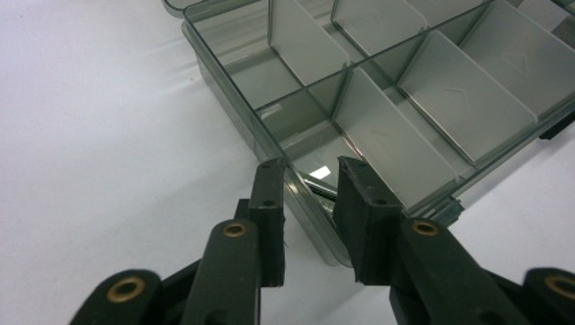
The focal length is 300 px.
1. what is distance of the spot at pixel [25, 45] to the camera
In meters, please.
Approximately 0.171m.
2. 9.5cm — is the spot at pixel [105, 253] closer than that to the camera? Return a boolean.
False
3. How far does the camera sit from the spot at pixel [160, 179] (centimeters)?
Roughly 14.3cm from the viewpoint.
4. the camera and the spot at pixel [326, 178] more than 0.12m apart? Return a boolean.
True
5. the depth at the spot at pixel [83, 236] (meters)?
It's 0.128m away.
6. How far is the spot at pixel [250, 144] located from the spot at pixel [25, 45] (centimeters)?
Approximately 15.0cm.
